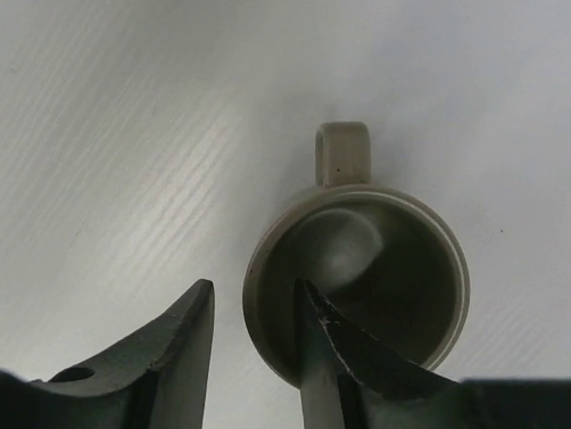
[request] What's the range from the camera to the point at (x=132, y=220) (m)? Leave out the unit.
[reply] 0.18
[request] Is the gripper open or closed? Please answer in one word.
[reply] Open
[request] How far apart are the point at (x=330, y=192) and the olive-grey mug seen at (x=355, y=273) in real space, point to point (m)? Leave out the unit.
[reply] 0.05
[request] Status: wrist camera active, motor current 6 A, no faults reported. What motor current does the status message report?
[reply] 6 A
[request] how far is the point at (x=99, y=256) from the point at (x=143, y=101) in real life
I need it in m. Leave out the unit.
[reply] 0.07
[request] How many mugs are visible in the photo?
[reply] One mug
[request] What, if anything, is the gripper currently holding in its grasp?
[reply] Nothing
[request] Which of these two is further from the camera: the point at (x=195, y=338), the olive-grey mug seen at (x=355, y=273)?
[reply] olive-grey mug seen at (x=355, y=273)
